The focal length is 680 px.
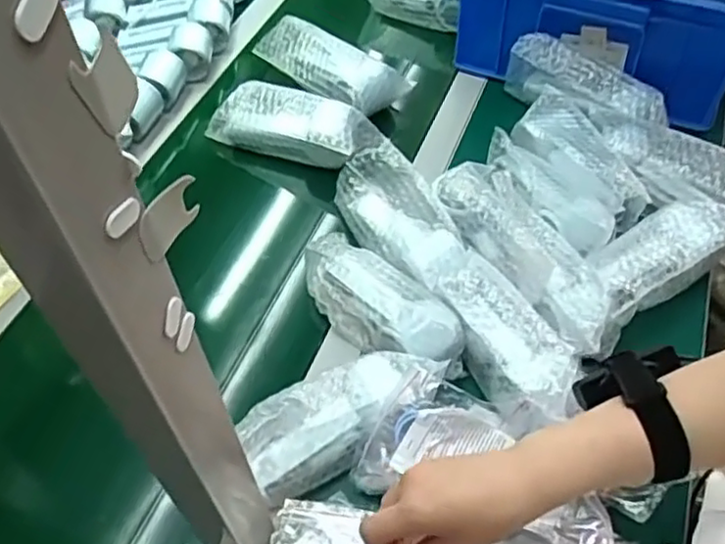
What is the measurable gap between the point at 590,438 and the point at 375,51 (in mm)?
815

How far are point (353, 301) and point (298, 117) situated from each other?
0.868 ft

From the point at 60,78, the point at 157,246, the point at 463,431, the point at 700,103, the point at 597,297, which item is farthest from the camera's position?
the point at 700,103

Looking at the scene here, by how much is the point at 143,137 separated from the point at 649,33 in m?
0.597

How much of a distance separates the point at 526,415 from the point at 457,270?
0.143 meters

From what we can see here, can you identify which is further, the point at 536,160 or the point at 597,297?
the point at 536,160

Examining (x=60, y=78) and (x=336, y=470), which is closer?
(x=60, y=78)

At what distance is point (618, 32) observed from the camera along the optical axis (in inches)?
29.58

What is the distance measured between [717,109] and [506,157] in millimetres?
261

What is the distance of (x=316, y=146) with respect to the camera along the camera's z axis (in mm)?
762

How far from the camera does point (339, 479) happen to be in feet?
1.830

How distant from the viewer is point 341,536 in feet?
1.682

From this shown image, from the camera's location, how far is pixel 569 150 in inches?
27.89

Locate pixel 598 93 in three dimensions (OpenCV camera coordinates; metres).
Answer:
(0.266, -0.201, 0.766)

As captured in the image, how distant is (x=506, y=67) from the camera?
85.4 cm

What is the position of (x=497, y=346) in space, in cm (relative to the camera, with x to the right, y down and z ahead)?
(11.4, 6.3, 57.3)

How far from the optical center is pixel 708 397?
1.382 feet

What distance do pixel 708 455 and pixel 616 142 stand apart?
1.299 feet

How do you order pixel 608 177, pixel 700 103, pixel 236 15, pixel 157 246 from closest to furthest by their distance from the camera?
pixel 157 246 < pixel 608 177 < pixel 700 103 < pixel 236 15

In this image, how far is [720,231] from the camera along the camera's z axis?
0.637 meters

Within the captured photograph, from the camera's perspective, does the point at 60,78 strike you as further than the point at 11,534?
No

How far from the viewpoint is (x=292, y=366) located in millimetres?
666

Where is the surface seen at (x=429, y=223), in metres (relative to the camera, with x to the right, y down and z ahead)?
(0.066, -0.048, 0.669)
